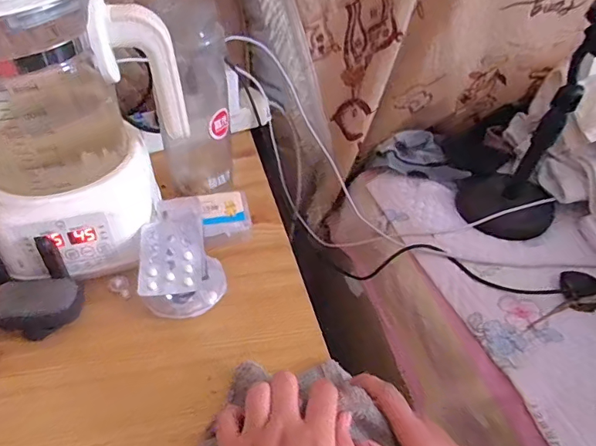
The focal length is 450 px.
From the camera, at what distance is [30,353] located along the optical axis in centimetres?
35.0

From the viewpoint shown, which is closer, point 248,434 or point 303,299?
point 248,434

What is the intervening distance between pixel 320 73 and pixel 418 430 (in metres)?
0.50

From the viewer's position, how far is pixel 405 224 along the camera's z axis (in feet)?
2.10

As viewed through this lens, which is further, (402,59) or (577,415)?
(402,59)

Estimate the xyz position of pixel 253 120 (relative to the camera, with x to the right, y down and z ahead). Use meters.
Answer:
(-0.069, -0.142, 0.648)

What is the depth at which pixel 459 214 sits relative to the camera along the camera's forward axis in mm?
652

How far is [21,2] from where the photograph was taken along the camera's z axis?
31.3 centimetres

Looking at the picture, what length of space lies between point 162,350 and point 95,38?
26.0 cm

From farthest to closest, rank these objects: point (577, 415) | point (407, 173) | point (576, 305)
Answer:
point (407, 173) → point (576, 305) → point (577, 415)

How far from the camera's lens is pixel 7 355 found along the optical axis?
34.5 cm

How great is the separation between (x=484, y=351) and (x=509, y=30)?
42.9 centimetres

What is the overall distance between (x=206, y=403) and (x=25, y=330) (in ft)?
0.59

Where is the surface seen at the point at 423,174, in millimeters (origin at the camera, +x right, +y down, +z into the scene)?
(170, -65, 695)

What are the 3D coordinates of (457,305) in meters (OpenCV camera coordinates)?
(0.174, 0.097, 0.543)

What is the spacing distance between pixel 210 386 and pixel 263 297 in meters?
0.10

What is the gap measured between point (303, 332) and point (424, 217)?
314 millimetres

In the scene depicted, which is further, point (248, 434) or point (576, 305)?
point (576, 305)

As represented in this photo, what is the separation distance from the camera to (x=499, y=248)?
0.61 metres

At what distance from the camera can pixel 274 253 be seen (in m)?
0.46

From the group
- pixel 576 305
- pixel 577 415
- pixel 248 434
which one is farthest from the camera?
pixel 576 305

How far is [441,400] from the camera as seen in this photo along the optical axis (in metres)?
0.52

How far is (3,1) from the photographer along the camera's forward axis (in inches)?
12.03
